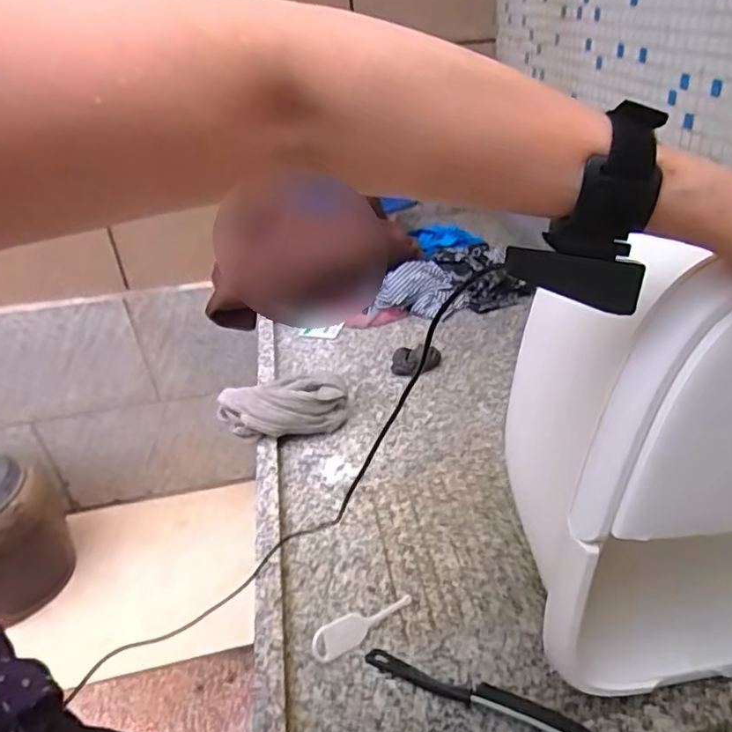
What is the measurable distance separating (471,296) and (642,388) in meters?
0.82

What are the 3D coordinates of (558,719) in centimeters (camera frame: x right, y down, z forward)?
(15.8, 28.7, 47.6)

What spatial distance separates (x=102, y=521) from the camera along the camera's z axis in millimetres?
1894

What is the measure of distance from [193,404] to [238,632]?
61.8 cm

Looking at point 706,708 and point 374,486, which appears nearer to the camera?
point 706,708

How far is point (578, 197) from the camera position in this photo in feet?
0.87

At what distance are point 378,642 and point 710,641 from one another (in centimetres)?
29.7

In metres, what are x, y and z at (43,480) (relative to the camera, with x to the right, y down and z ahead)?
(-0.825, 0.301, 1.739)

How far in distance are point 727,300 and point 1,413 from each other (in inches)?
72.15

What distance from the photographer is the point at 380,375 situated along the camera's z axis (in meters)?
0.97

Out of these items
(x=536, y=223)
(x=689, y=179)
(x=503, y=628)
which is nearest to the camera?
(x=689, y=179)

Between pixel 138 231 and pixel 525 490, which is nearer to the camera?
pixel 525 490

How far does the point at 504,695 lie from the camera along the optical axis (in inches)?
19.87

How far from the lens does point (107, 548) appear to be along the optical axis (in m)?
1.82

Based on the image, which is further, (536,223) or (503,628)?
(536,223)

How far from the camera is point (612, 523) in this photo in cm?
36.4

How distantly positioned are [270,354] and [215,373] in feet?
2.45

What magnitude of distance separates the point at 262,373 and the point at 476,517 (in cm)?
43.9

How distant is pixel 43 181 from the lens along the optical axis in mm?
217

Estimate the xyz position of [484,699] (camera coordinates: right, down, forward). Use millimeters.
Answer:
(103, 284, 508)

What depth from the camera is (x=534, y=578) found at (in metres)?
0.61

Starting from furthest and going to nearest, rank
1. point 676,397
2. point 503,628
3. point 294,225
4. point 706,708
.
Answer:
point 294,225, point 503,628, point 706,708, point 676,397

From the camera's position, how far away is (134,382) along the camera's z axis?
5.694 feet
